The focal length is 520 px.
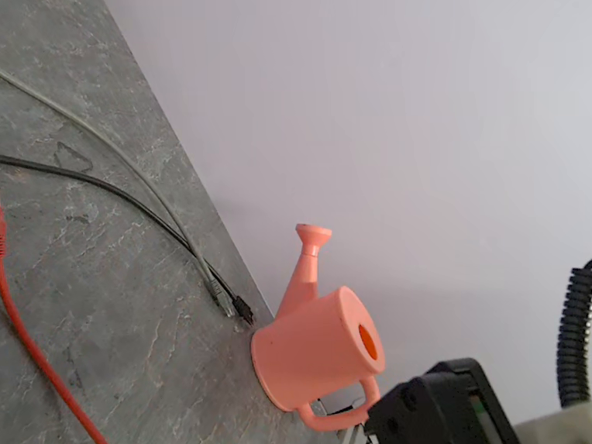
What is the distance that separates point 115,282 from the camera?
17.09 inches

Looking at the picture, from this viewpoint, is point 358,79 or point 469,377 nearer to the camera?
point 469,377

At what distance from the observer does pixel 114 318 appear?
0.413m

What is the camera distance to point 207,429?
45.3cm

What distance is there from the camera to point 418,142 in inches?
27.63

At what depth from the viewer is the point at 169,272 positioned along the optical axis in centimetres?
52.0

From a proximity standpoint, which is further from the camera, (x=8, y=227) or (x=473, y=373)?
(x=8, y=227)

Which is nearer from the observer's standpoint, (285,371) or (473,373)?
(473,373)

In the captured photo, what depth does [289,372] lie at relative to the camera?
0.562 meters

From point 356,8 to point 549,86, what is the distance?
240mm

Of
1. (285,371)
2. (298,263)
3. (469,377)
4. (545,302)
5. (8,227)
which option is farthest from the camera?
(545,302)

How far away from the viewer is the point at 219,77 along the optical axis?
0.745 m

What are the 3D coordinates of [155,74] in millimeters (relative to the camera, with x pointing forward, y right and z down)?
(763, -211, -203)

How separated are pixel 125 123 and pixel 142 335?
254 millimetres

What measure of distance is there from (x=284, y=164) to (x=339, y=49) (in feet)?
0.511

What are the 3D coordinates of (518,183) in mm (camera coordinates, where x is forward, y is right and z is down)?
(683, 261, -41)

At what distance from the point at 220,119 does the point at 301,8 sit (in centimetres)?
17.4

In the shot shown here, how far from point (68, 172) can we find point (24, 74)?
10.2cm

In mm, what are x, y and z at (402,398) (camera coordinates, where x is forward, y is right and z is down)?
(190, 36, 59)

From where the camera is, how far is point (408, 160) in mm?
707

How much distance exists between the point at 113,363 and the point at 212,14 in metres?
0.510

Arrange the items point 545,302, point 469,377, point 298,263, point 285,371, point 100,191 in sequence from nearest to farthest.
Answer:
point 469,377, point 100,191, point 285,371, point 298,263, point 545,302

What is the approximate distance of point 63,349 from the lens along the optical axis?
1.148ft
